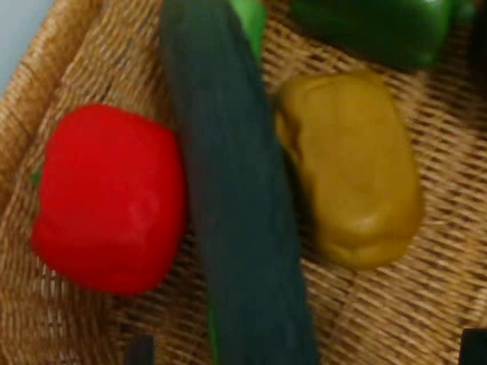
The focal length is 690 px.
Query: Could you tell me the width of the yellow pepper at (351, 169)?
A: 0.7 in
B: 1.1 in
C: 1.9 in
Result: C
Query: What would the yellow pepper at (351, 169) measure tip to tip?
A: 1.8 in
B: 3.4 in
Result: B
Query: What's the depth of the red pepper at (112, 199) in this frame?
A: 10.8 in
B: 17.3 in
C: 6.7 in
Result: A
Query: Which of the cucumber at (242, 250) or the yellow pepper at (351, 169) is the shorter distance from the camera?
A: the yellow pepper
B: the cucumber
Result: B
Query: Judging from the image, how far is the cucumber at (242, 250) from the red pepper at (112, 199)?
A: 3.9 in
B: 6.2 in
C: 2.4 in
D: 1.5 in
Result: C
